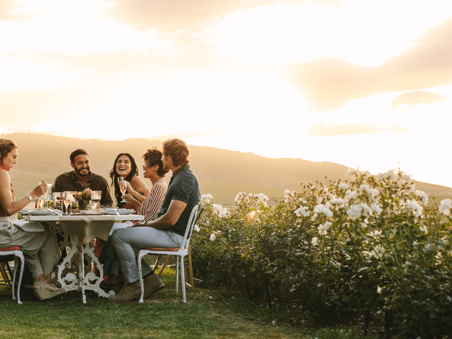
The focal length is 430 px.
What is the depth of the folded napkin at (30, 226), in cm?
399.8
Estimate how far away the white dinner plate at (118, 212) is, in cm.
410.9
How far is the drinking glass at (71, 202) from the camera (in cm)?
392.0
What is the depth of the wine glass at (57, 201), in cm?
390.6
